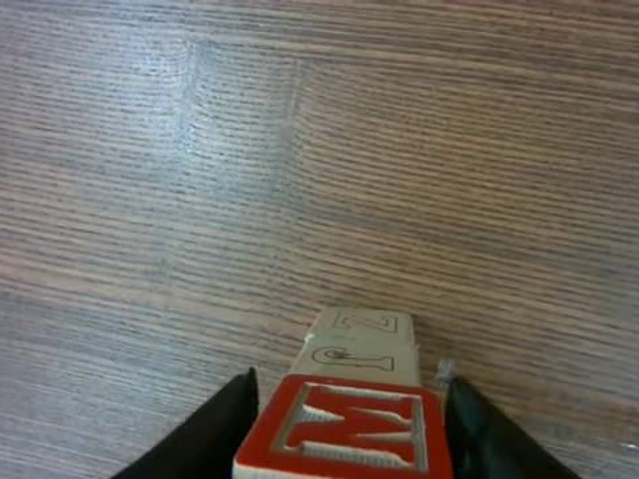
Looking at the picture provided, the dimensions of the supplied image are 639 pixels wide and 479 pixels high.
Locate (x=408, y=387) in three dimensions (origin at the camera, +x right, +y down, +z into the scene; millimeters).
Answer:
(17, 28, 80)

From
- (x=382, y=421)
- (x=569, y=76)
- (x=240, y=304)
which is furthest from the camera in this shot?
(x=240, y=304)

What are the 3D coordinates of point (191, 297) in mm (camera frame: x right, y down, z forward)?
(-46, 21, 159)

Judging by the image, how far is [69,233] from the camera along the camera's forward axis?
16.5 cm

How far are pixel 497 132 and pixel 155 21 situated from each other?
120 millimetres

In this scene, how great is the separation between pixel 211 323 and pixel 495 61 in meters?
0.131

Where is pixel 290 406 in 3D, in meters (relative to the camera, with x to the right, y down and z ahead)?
(-0.005, 0.028, 0.074)

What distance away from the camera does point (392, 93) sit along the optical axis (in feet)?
0.454

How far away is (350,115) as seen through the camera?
0.464 ft

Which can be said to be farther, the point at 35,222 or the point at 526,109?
the point at 35,222

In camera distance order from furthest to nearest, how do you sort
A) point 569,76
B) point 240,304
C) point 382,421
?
point 240,304
point 569,76
point 382,421

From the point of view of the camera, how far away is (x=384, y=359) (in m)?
0.101

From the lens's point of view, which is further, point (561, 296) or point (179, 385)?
point (179, 385)

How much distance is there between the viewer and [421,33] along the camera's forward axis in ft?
0.442

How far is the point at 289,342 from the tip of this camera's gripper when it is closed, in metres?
0.062

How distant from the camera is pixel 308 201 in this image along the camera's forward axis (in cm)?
14.7

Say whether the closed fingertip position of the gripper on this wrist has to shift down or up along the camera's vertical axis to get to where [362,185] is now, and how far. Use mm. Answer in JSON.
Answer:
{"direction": "up", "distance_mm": 52}

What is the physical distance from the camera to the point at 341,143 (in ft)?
0.469

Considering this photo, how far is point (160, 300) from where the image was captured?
16.1cm

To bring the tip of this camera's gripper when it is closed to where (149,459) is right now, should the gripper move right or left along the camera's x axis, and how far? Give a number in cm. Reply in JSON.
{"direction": "left", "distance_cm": 3.0}

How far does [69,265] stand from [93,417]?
2.34 inches

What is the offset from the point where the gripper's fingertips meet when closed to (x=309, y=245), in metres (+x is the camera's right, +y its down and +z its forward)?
(-0.010, -0.032, 0.054)

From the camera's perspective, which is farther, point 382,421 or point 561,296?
point 561,296

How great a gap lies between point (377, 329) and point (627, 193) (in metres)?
0.090

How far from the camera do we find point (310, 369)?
95 mm

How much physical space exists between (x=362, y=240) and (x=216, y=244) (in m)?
0.052

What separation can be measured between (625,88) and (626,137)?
0.59 inches
